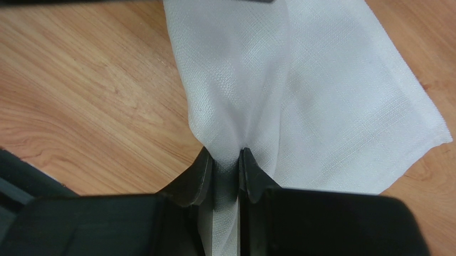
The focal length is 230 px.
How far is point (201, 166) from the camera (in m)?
0.110
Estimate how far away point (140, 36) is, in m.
0.142
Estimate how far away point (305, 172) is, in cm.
16.3
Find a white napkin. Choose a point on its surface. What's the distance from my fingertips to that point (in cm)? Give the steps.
Where the fingertips would meet: at (224, 153), depth ≈ 14.9 cm
White napkin: at (306, 93), depth ≈ 14.9 cm
Forward = object depth - fingertip depth = 14.9 - 14.9 = 0.0 cm
Right of the fingertips ≈ 5.3 cm
Down from the fingertips ≈ -3.9 cm
Distance = sqrt(forward^2 + right^2 + down^2) = sqrt(0.0^2 + 5.3^2 + (-3.9)^2) = 6.6 cm
